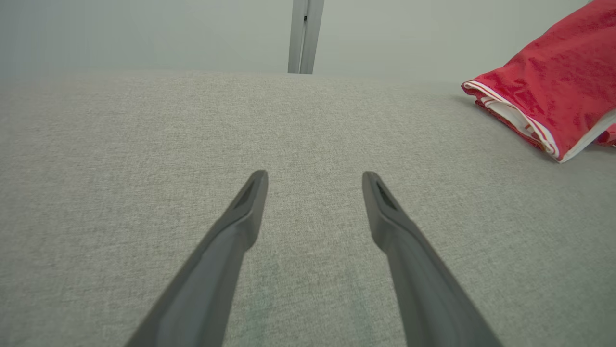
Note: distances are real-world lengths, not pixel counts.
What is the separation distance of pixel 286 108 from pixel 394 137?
0.126m

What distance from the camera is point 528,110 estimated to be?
1.048ft

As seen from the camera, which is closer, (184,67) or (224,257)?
(224,257)

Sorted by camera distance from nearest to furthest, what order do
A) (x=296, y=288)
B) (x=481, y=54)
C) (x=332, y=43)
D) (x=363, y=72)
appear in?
1. (x=296, y=288)
2. (x=332, y=43)
3. (x=363, y=72)
4. (x=481, y=54)

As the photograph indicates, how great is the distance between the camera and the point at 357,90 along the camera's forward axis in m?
0.345

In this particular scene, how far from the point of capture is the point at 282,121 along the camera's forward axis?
248 mm

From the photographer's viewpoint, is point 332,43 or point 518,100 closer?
point 518,100

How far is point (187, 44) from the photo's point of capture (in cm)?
56.7

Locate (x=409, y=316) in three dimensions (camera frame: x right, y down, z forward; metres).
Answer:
(0.028, 0.042, 0.063)

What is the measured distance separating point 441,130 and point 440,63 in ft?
2.141

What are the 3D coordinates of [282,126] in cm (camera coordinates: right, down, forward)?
(-2.6, -3.9, 24.1)

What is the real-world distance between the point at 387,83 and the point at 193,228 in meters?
0.375

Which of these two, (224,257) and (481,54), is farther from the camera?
(481,54)

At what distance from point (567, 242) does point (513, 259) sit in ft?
0.238

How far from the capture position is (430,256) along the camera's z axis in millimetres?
67

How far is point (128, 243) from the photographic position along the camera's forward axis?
0.445 ft

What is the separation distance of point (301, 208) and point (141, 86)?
0.253 m

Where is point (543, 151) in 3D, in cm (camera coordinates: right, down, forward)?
(30.5, -1.8, 29.0)

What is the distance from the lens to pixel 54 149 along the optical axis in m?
0.179

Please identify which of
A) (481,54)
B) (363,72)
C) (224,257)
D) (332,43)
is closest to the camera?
(224,257)

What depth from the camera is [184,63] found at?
1.940 ft

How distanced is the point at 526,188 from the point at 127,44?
77.9 centimetres

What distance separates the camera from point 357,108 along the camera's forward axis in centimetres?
29.6
